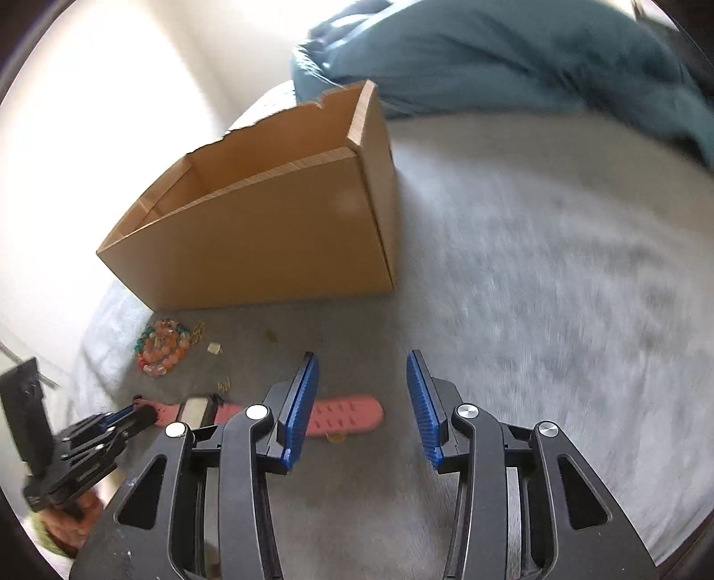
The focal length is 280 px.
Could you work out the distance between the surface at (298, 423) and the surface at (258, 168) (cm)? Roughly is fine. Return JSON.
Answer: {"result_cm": 37}
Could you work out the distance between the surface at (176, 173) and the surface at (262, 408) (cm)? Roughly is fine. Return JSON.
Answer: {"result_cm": 42}
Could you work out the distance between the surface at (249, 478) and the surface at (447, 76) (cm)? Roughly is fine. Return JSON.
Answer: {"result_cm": 53}
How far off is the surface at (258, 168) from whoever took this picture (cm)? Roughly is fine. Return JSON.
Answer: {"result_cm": 34}
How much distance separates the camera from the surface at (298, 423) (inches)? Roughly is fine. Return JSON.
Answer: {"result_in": 3}
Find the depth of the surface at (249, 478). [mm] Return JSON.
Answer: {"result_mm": 52}
